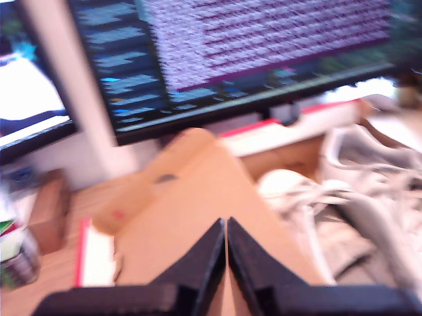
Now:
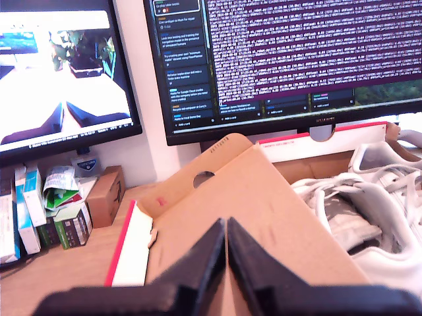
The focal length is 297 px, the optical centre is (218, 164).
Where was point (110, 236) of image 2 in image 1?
[64, 263]
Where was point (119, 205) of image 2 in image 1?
[67, 218]
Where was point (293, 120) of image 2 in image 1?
[256, 102]
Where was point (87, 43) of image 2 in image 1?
out of view
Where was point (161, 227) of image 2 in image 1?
[124, 249]
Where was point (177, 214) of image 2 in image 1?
[141, 231]
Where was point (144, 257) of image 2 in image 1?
hidden
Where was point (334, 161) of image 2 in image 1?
[304, 145]
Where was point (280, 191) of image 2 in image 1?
[262, 217]
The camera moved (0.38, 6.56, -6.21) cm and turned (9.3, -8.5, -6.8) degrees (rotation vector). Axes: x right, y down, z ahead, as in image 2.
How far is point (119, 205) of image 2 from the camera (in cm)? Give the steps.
Match in image 1: (67, 218)
Lens distortion: small
Without the rotation = (67, 218) rotated by (-9.3, 8.5, 6.8) degrees = (107, 249)
Parallax in y = 249 − 205 = 44 px
Pixels from centre = 249 − 164 = 85 px
Depth = (focal length × move down − pixels from centre × move ahead) ÷ parallax = (297 × 6.56 − 85 × (-6.21)) ÷ 44 = (1948.32 − (-527.85)) ÷ 44 = 2476.17 ÷ 44 = 56.3 cm
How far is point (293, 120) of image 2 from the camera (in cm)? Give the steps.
Match in image 1: (256, 102)
Lens distortion: small
Without the rotation = (256, 102) rotated by (-9.3, 8.5, 6.8) degrees = (305, 157)
Parallax in y = 157 − 120 = 37 px
Pixels from centre = 157 − 164 = -7 px
Depth = (focal length × move down − pixels from centre × move ahead) ÷ parallax = (297 × 6.56 − (-7) × (-6.21)) ÷ 37 = (1948.32 − 43.47) ÷ 37 = 1904.85 ÷ 37 = 51.5 cm
